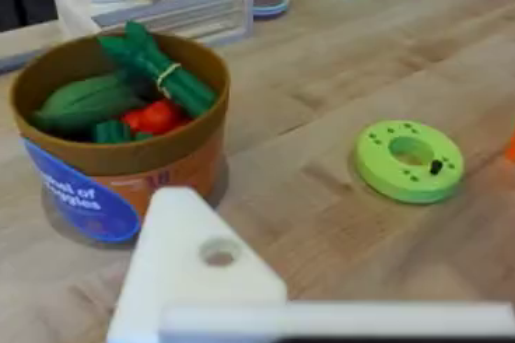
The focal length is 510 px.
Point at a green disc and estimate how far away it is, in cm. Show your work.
Location: (409, 160)
Endpoints: (356, 144), (459, 179)
Size in pixels = √((459 − 356)² + (179 − 144)²) = 109 px
Real size ≈ 8.6 cm
Distance = focal length × real size / size in pixels = 510 × 8.6 / 109 = 40.2 cm
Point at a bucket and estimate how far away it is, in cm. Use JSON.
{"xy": [105, 178], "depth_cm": 29.5}
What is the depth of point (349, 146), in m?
0.45
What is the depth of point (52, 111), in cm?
33.5
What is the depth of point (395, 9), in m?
0.69
